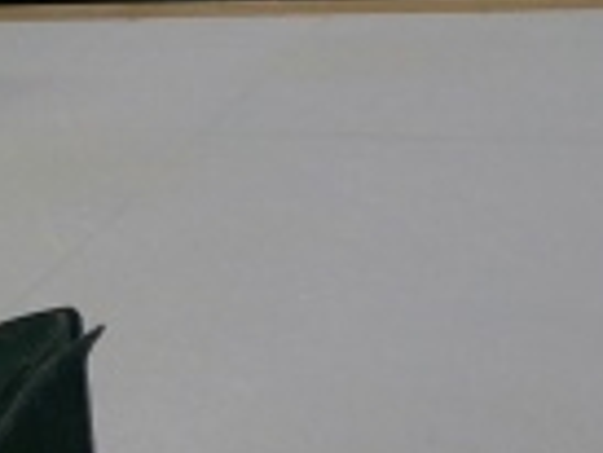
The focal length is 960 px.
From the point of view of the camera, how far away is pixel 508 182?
0.31 m

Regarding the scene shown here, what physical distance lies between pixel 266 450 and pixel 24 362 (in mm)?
132

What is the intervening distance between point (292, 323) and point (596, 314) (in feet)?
0.26

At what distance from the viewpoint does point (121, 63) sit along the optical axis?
47.6 cm

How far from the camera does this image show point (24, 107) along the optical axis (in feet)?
1.44

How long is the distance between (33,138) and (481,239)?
0.21 m

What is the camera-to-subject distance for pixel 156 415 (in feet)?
0.75

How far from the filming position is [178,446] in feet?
0.71

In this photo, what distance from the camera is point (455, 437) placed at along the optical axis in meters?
0.20

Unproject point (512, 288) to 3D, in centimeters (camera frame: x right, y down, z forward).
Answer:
(5.7, 1.7, 25.4)

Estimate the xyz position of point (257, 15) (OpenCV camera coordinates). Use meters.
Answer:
(-0.024, -0.120, 0.570)

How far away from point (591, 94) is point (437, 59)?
0.265 feet

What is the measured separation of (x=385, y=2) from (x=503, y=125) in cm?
23.0

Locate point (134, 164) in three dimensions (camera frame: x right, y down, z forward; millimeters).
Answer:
(-62, -22, 365)

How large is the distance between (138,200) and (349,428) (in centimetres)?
15.2

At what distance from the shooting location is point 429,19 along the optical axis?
0.48m

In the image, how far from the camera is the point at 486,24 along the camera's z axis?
45.4 centimetres

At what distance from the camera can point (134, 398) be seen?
0.24 meters
